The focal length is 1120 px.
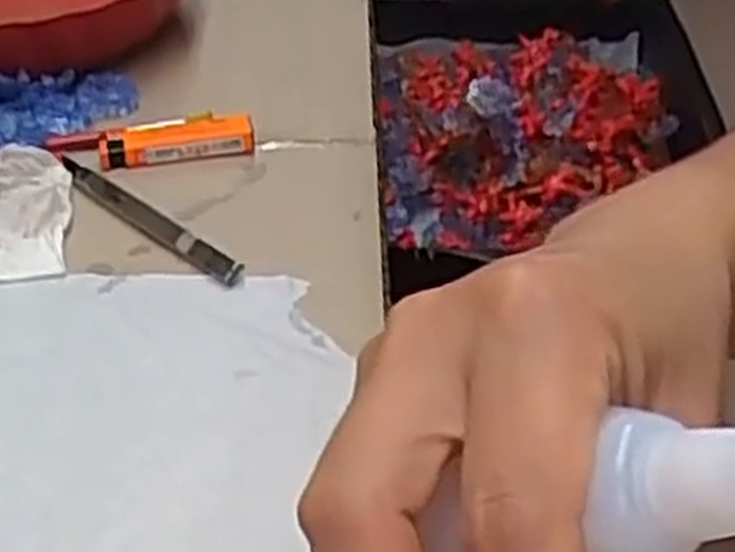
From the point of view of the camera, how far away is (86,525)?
383 mm

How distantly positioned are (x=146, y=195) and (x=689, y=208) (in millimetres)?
348

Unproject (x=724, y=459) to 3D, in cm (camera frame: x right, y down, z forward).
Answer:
(5.1, 2.7, 16.8)

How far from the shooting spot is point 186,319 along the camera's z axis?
0.48 metres

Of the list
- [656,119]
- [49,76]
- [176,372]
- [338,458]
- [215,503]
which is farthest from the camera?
[656,119]

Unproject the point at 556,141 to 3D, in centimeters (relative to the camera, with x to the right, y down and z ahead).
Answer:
(14.2, -10.2, 90.0)

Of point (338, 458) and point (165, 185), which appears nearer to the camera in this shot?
point (338, 458)

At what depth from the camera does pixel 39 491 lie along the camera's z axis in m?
0.40

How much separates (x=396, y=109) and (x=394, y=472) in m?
0.86

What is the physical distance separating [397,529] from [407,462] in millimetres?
11

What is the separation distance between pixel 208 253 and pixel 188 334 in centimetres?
5.5

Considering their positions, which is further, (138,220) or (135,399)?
(138,220)

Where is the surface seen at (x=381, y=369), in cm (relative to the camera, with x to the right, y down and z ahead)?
(0.2, 1.6, 19.5)

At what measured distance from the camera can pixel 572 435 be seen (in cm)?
17.6

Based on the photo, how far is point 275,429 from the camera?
0.43 meters

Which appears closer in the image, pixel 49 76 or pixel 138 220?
pixel 138 220

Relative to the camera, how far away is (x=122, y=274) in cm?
50.6

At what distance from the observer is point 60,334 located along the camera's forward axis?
0.47 metres

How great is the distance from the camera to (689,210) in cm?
25.1

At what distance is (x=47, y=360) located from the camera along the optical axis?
0.45 m

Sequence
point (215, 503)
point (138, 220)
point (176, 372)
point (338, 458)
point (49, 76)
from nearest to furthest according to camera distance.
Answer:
point (338, 458) → point (215, 503) → point (176, 372) → point (138, 220) → point (49, 76)

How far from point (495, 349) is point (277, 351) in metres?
0.29

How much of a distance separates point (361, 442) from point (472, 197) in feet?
2.41
